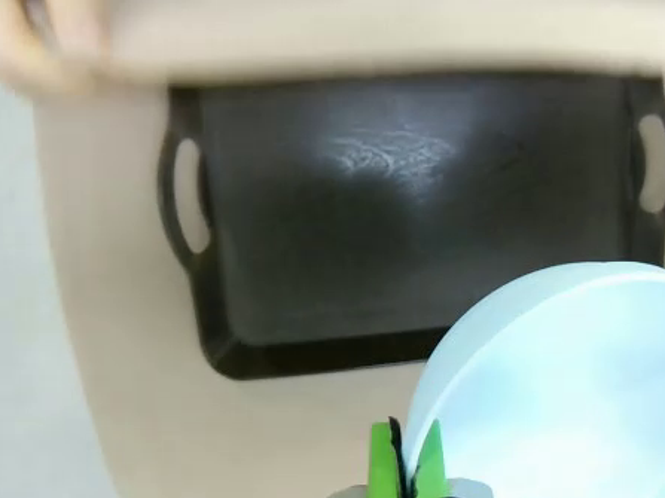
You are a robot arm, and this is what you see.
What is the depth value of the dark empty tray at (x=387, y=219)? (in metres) The camera is 0.422 m from the dark empty tray at (x=387, y=219).
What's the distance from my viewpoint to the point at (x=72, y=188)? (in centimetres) Roughly 37.6 cm.
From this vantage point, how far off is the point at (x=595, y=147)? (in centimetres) Estimated at 44.3 cm.
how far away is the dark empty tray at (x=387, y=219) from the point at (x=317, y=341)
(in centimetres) Close to 11.3 cm.
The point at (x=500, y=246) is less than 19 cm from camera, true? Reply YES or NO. NO
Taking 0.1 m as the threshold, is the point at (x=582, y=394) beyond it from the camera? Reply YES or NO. YES
